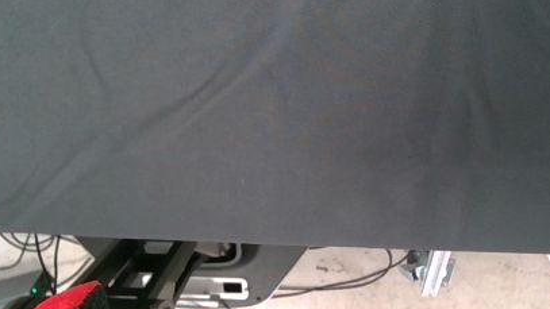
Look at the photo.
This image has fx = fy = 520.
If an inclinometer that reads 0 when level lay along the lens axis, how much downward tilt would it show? 60°
